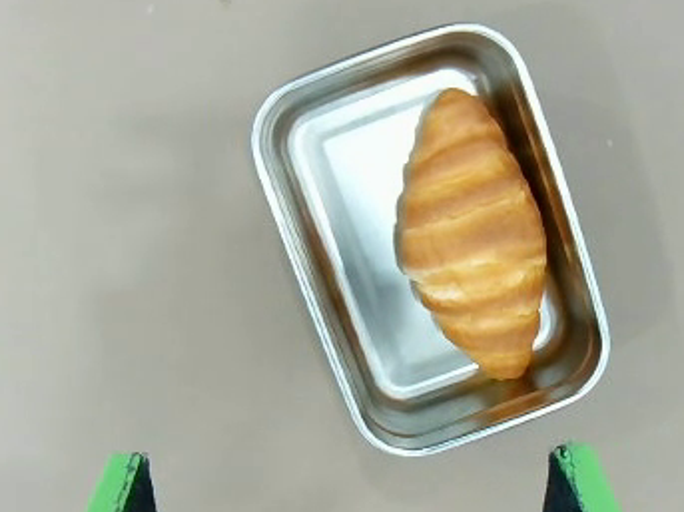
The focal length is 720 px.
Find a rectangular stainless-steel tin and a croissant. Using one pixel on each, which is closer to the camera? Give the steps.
Rectangular stainless-steel tin: at (334, 134), depth ≈ 36.4 cm
Croissant: at (471, 228), depth ≈ 32.8 cm
Depths: 32.8 < 36.4
Closer: croissant
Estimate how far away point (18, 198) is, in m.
0.378
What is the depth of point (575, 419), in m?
0.386
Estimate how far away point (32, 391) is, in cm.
39.8
